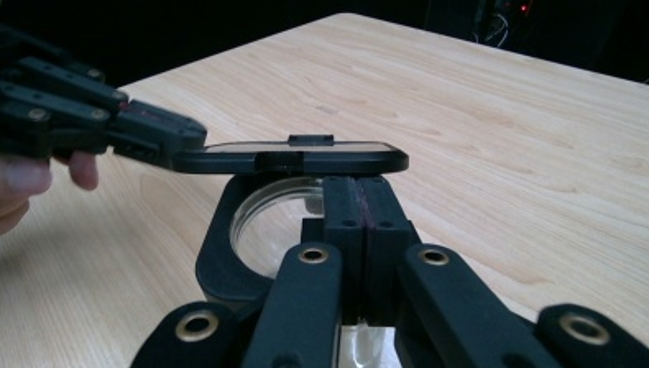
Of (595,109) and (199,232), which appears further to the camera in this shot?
(595,109)

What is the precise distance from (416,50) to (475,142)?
0.735ft

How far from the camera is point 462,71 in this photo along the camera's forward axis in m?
0.433

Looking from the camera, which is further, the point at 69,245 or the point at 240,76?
the point at 240,76

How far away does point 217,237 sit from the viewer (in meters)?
0.122

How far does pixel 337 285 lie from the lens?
0.211 ft

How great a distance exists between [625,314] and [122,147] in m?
0.275

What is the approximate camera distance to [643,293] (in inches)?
7.91

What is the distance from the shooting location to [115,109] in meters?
0.178

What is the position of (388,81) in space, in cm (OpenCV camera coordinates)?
(7.5, -12.1, 42.1)

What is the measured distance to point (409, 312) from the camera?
2.87 inches

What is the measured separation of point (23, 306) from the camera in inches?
8.31

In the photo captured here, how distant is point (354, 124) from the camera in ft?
1.155

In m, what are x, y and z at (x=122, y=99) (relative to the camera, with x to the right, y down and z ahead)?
(-0.102, -0.043, 0.179)

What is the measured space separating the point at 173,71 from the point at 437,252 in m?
0.486

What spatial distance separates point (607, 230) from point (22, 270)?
38.8 cm

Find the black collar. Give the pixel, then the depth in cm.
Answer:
(224,243), 11.8 cm

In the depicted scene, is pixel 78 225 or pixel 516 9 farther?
pixel 516 9
